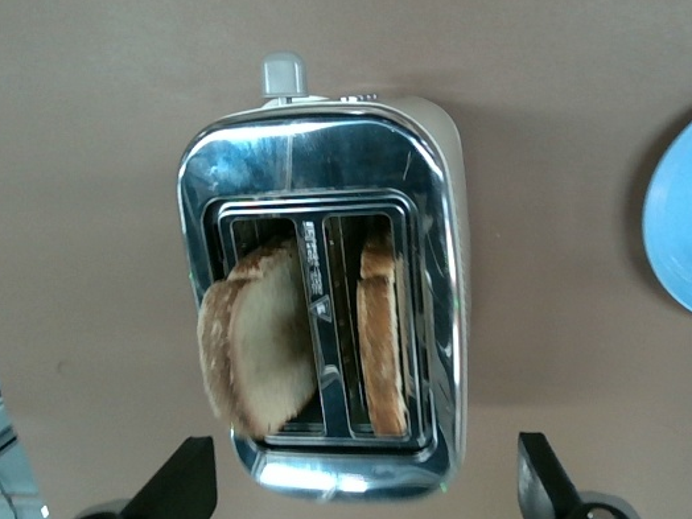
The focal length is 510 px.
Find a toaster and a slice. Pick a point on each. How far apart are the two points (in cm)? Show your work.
Toaster: pixel (305, 167), depth: about 25.8 cm
Slice: pixel (258, 363), depth: about 26.9 cm
Difference in the image plane: about 10.5 cm
Depth difference = 26.9 - 25.8 = 1.1 cm
Straight-line distance = sqrt(difference in the image plane^2 + depth difference^2) = sqrt(10.5^2 + 1.1^2) = 10.6 cm
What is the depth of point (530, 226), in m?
0.439
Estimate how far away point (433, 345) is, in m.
0.286
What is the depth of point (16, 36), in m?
0.444
